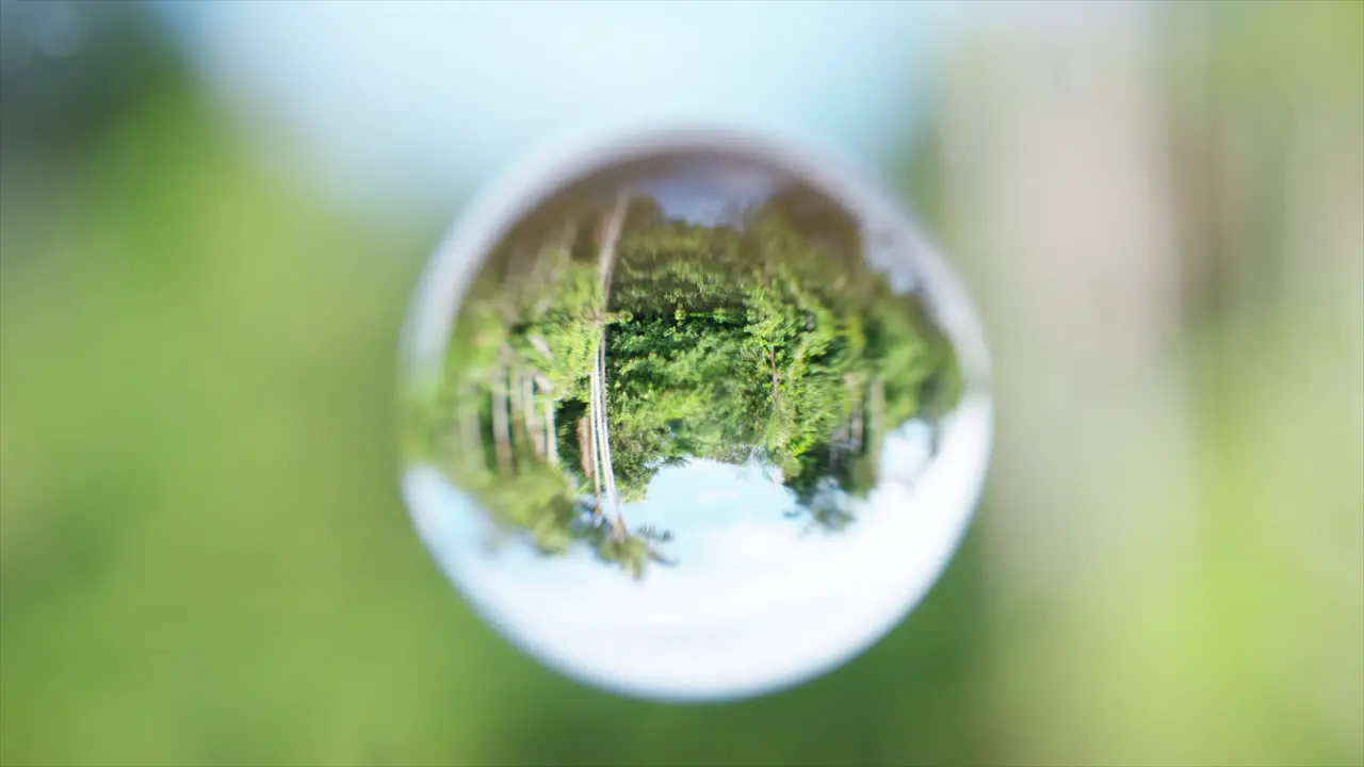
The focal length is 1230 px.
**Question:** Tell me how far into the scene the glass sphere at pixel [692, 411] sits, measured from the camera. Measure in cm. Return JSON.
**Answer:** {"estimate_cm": 15.8}

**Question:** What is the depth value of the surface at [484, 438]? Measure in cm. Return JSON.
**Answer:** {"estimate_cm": 16.5}

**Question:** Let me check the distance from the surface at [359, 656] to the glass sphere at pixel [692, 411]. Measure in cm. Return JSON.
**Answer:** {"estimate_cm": 9.9}

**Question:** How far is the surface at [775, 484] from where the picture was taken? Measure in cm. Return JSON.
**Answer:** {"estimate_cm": 16.1}

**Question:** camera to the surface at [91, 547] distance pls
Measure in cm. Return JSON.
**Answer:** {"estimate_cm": 22.8}

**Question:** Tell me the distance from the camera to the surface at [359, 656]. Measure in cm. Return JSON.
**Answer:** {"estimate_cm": 22.2}

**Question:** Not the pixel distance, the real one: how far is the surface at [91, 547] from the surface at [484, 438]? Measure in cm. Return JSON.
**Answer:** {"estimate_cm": 10.6}

